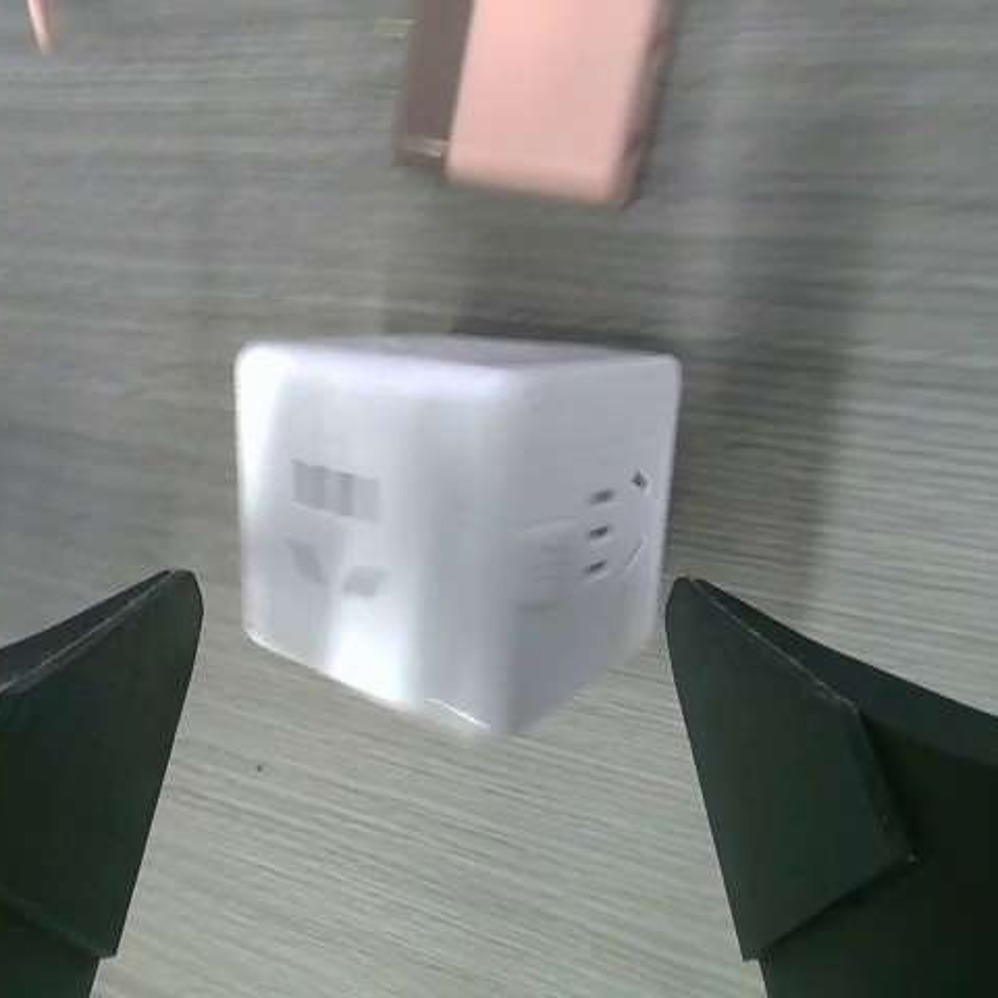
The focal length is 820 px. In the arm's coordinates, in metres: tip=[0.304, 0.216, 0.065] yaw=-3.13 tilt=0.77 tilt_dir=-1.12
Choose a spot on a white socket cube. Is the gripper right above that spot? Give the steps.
White socket cube: at (452, 531)
Where the gripper would land: (428, 596)
Offset right in the image ~ 0.013 m
Offset up in the image ~ 0.018 m
Image right, in the arm's axes = (cos(yaw), sin(yaw)) = (cos(-3.13), sin(-3.13)) = (-1.000, -0.012)
Image up, in the arm's axes = (-sin(yaw), cos(yaw)) = (0.012, -1.000)
Move = offset right * image right + offset up * image up = 0.013 * (-1.000, -0.012) + 0.018 * (0.012, -1.000) = (-0.013, -0.018) m
Target = tip + move = (0.304, 0.216) + (-0.013, -0.018) = (0.291, 0.198) m
Distance to move = sqrt((-0.013)**2 + (-0.018)**2) = 0.022 m
Lined up (within 0.02 m)? 0.022 >= 0.02, so no
